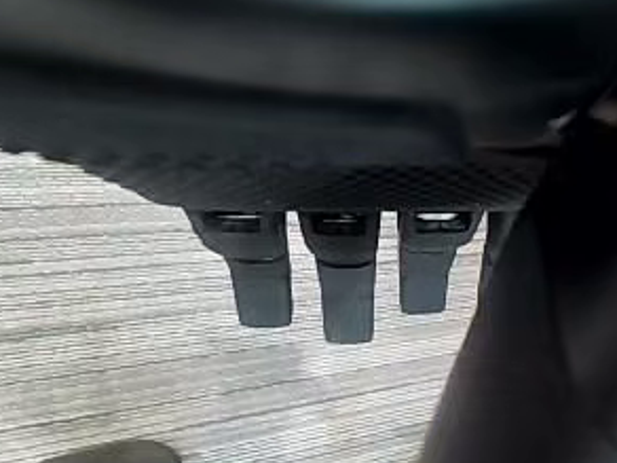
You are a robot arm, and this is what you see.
Input: Find the depth of the spot at (404, 163). Report lengths in mm.
Output: 75 mm.
Input: Tell me the distance from the viewpoint to the spot at (115, 102). Report lengths in mm.
Output: 67 mm.
Input: Find the depth of the spot at (408, 358). Report lengths in mm.
Output: 602 mm.
Input: Estimate how far from the lens the spot at (580, 282) is. Report lengths in mm.
Output: 58 mm.
Input: Verify: the spot at (72, 91) has smaller depth from the camera than the spot at (58, 252).
Output: Yep.
Input: Estimate the real-world distance between the spot at (408, 358) and the spot at (364, 151). Report lengths in mm.
Output: 554 mm.
